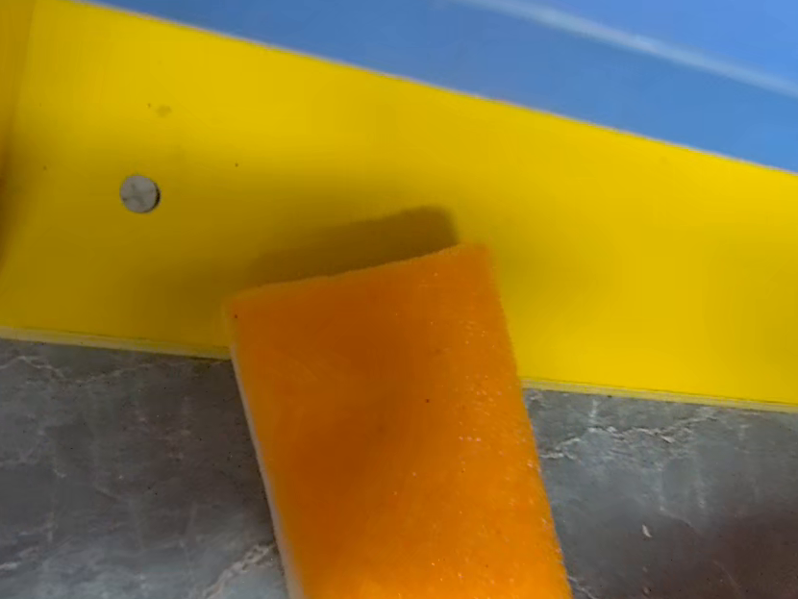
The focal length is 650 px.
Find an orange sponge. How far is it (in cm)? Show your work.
Pixel: (404, 512)
Edges: (284, 558), (545, 494)
Apparent span = √((545 - 284)² + (558 - 494)²) = 269 px
Actual span ≈ 7.0 cm
Distance from the camera = focal length × actual span / apparent span = 650 × 7.0 / 269 = 16.9 cm
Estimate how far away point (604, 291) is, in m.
0.210
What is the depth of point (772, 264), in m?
0.237
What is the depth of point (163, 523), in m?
0.168
